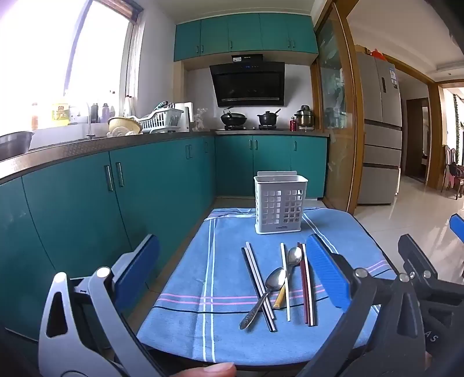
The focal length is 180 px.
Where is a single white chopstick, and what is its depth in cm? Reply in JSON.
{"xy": [286, 279], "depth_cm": 31.0}
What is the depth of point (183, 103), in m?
1.336
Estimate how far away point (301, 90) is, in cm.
211.8
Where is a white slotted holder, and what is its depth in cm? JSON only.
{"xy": [280, 203], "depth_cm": 47.7}
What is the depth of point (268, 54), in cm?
176.6
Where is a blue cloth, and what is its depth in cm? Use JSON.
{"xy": [226, 232], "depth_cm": 52.0}
